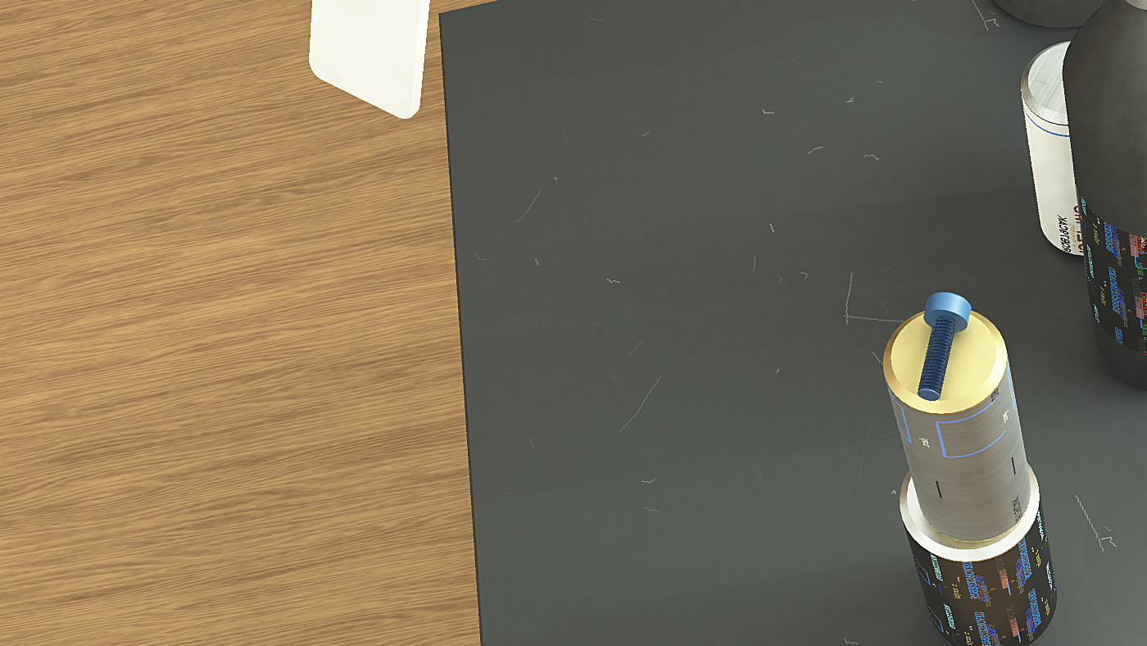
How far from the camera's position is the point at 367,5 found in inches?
50.25

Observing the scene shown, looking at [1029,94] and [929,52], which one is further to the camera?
[929,52]

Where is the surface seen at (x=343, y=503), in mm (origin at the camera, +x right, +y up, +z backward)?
(-212, -167, -2263)

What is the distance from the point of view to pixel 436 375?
2312mm

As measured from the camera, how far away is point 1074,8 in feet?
4.65

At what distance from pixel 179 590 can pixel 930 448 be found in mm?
1307

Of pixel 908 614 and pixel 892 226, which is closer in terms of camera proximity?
pixel 908 614

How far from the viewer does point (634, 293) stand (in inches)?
55.73

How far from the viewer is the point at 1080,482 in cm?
128.8

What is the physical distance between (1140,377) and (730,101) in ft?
1.03

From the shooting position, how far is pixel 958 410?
1.04 metres

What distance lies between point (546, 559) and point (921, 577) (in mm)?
227

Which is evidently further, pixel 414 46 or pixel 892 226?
pixel 892 226

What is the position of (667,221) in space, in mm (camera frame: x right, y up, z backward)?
(55, 59, -1436)

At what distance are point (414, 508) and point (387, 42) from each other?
3.314 feet

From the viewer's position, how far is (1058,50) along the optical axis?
126.8cm

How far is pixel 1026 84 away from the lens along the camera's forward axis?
126.3cm
